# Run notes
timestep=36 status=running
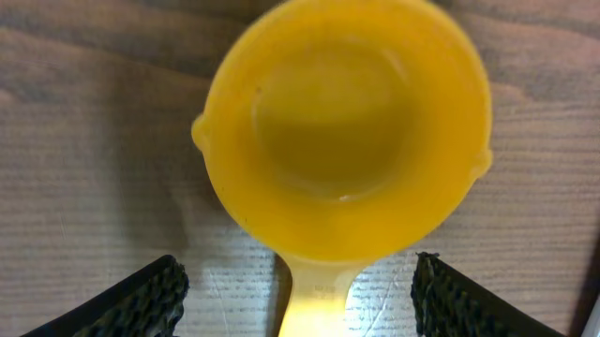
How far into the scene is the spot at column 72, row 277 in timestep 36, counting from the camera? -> 103 mm.
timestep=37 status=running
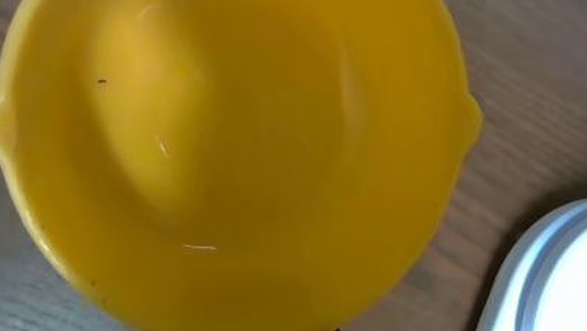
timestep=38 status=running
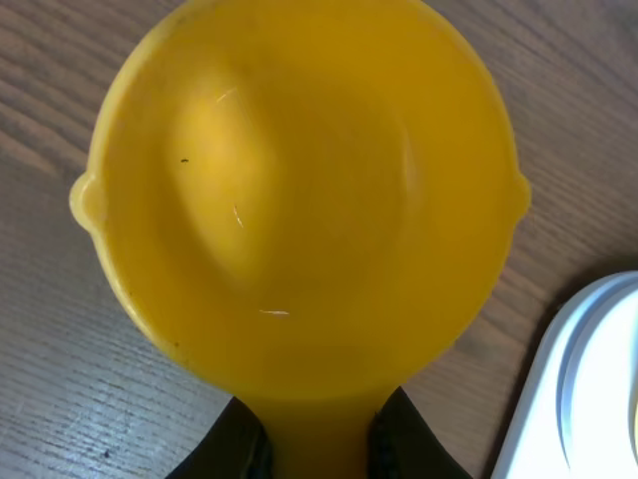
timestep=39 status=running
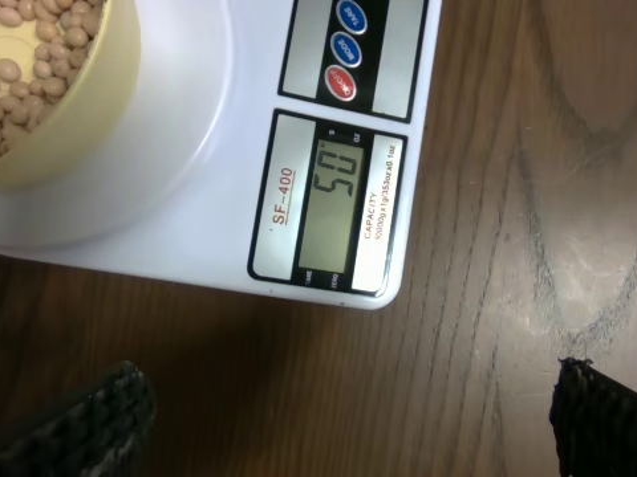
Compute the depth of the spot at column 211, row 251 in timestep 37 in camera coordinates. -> 89 mm.
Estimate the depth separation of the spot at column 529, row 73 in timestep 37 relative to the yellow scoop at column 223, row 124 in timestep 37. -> 188 mm.
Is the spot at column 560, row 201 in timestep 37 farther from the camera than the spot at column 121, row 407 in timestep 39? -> Yes.
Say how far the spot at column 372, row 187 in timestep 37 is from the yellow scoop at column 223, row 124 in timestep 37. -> 31 mm.
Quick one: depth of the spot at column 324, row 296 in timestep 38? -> 93 mm.
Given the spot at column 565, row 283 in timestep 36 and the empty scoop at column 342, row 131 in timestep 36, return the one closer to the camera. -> The empty scoop at column 342, row 131 in timestep 36.
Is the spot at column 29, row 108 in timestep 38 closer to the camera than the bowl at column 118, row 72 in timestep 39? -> No.
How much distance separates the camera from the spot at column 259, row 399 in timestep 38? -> 72 mm.
